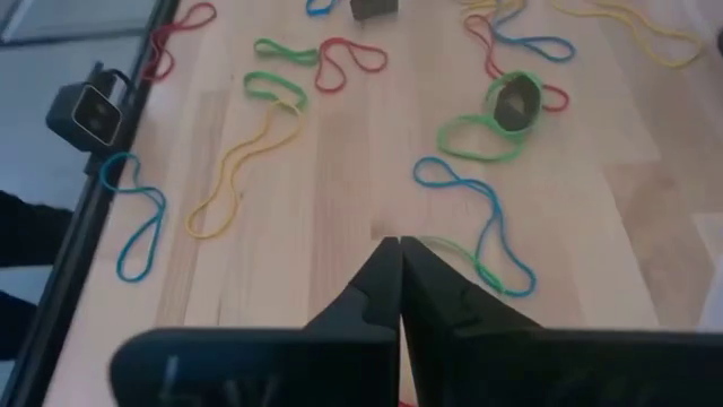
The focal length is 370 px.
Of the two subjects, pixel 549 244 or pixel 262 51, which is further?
pixel 262 51

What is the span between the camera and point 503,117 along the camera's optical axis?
315 millimetres

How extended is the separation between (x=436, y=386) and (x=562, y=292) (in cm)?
22.6

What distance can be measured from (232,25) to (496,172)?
1.107ft

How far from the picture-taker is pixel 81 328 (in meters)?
0.275

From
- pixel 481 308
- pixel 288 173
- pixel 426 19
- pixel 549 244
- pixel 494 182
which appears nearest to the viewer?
pixel 481 308

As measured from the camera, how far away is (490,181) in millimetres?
299

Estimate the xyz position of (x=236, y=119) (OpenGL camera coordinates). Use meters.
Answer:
(-0.119, 0.079, -0.356)

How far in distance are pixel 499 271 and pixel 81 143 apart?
367 millimetres

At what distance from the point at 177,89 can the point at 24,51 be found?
186.3cm

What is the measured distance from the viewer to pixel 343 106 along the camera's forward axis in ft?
1.149

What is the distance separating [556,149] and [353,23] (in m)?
0.249

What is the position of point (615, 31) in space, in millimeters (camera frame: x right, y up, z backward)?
(254, 168, -362)

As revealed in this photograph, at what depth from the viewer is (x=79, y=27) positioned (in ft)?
5.421

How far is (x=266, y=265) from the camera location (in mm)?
284

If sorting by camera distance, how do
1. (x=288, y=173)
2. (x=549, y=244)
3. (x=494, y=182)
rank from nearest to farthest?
(x=549, y=244) < (x=494, y=182) < (x=288, y=173)

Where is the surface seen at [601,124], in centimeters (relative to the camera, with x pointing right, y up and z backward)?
(20.8, 6.5, -31.3)

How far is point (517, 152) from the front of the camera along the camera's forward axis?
308 mm

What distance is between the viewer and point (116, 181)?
0.335 meters

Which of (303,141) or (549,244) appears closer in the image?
(549,244)

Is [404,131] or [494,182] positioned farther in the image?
[404,131]

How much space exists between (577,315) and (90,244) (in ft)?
1.247

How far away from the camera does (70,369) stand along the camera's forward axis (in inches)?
10.31
